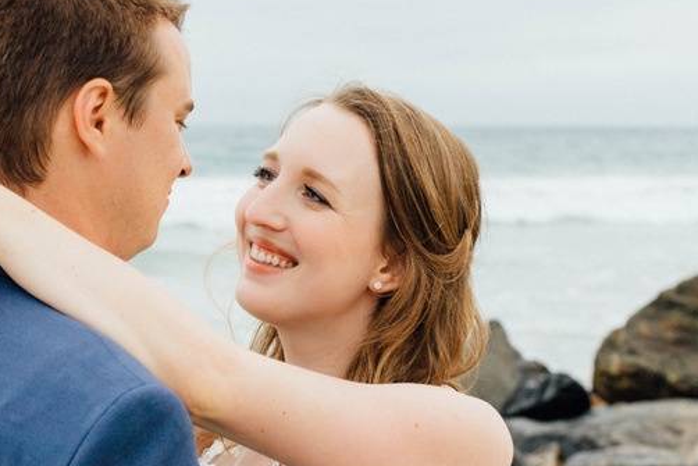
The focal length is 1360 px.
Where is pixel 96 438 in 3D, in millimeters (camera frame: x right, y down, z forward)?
(-314, 256, 1673)

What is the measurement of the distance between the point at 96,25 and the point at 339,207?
3.45 ft

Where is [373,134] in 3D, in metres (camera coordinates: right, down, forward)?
(0.06, -0.23, 3.12)

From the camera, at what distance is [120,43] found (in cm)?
216

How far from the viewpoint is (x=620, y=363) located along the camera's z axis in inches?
355

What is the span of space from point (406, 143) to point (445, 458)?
0.87 meters

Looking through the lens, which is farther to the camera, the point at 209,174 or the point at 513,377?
the point at 209,174

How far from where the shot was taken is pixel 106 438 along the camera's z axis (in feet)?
5.50

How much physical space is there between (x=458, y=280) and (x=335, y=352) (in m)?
0.35

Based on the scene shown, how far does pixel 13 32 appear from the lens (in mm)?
2123

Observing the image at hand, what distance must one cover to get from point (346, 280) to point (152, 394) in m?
1.44

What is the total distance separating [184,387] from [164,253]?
19830 millimetres

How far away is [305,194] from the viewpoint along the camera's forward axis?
3118 millimetres

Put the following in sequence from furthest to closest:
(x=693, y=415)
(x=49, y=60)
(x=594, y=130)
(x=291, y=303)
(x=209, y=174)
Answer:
(x=594, y=130), (x=209, y=174), (x=693, y=415), (x=291, y=303), (x=49, y=60)

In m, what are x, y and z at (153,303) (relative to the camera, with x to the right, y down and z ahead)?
(-0.31, 0.11, 2.13)

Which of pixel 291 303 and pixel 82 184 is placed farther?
pixel 291 303

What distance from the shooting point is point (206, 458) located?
326cm

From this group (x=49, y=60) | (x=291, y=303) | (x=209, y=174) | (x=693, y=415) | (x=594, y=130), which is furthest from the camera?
(x=594, y=130)

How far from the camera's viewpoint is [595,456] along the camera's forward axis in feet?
25.4

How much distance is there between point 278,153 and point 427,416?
3.10 feet

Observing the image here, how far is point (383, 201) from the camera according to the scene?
123 inches

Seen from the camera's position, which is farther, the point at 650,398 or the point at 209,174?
the point at 209,174

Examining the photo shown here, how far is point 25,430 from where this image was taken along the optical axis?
1712 mm
